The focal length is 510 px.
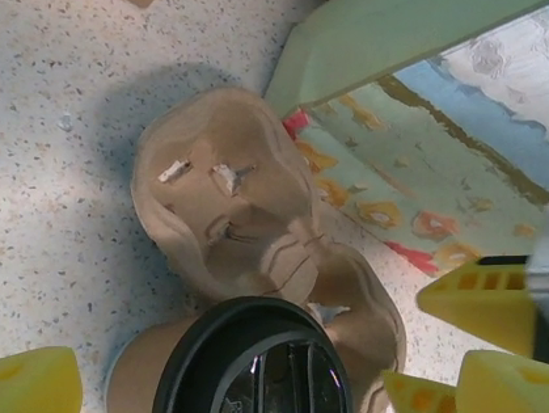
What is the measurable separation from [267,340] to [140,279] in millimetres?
109

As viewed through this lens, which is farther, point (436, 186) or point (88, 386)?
point (436, 186)

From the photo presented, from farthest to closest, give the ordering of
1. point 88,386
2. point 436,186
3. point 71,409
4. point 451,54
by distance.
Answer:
point 436,186 → point 88,386 → point 451,54 → point 71,409

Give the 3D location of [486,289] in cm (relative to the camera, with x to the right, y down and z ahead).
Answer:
(10.2, 3.9, 24.8)

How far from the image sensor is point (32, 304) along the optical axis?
0.775ft

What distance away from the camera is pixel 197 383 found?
0.17 meters

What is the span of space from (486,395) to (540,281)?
0.09 m

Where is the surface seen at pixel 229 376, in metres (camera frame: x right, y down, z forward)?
(-0.015, 0.058, 0.176)

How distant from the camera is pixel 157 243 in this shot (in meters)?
0.24

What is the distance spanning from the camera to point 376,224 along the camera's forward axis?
37.6cm

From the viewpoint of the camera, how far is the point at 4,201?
0.771 ft

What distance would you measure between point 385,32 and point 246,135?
0.314ft

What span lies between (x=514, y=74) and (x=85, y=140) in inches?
8.24

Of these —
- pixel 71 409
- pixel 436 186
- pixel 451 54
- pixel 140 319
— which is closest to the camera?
pixel 71 409

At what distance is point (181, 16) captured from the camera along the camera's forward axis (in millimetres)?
315

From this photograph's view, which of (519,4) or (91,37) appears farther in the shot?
(91,37)

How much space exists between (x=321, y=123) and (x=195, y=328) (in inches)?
6.02

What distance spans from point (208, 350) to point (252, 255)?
103 mm

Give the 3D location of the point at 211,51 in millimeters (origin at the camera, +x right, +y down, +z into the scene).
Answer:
(-41, -100, 325)

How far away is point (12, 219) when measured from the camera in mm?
236

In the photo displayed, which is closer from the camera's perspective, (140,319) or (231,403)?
(231,403)

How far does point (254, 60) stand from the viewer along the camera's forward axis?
1.141 ft

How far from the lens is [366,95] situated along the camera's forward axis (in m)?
0.26
